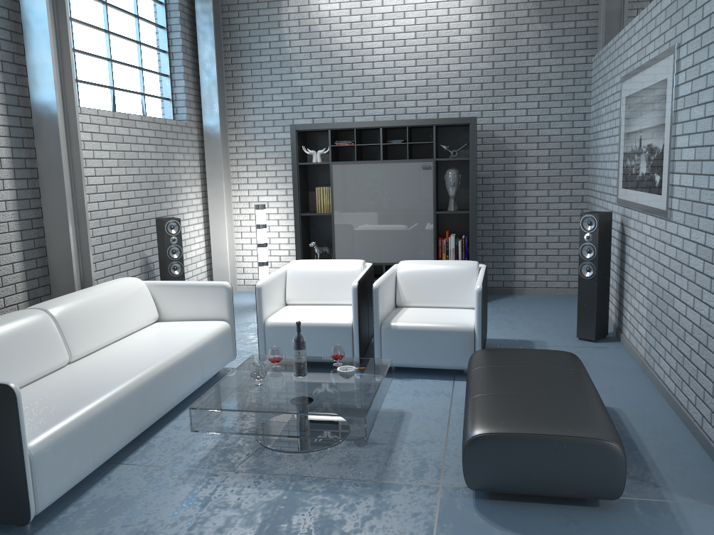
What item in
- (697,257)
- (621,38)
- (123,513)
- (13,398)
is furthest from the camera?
(621,38)

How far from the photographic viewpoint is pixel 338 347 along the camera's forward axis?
3712mm

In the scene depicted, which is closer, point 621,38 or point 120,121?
point 621,38

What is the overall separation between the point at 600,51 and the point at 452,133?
1608 mm

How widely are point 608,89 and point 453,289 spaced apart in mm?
2487

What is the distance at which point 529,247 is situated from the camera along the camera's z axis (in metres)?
6.94

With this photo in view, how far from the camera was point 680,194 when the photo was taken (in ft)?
11.9

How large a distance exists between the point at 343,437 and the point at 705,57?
104 inches

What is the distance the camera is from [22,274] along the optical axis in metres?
4.46

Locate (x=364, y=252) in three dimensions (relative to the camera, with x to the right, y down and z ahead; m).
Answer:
(0.08, -0.16, 6.71)

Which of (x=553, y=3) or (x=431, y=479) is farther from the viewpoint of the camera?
(x=553, y=3)

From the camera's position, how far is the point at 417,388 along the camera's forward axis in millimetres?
4182

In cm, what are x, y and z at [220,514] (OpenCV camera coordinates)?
(-59, 106, 272)

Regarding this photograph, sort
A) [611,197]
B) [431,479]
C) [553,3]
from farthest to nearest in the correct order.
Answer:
[553,3]
[611,197]
[431,479]

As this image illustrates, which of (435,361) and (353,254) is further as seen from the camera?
(353,254)

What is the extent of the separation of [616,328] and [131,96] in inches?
196

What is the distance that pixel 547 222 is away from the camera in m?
6.87

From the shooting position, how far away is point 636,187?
15.0 feet

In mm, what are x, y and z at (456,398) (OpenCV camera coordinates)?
(625, 829, 3971)

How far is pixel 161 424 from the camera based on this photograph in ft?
12.2

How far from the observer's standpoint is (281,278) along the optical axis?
199 inches

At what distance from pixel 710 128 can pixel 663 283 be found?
1135 millimetres

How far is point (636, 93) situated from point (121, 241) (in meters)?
4.42
